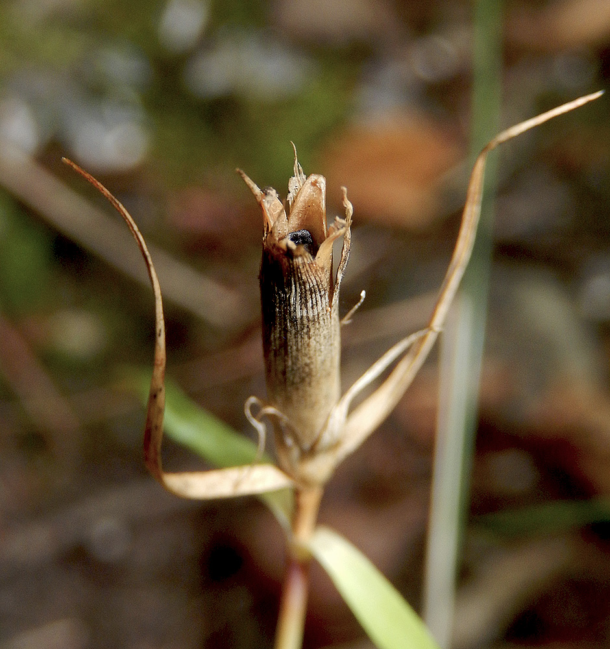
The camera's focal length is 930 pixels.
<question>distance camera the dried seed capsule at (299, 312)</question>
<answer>The camera is 1.9 inches from the dried seed capsule at (299, 312).</answer>
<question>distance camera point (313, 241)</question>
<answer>The camera is 1.9 inches from point (313, 241).</answer>
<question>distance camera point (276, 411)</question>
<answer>The camera is 2.0 inches from point (276, 411).</answer>
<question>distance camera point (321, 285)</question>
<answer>The camera is 1.9 inches from point (321, 285).</answer>
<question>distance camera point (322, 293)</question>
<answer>The camera is 1.9 inches from point (322, 293).</answer>
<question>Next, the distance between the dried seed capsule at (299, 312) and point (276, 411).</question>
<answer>Around 0.3 inches, point to point.</answer>
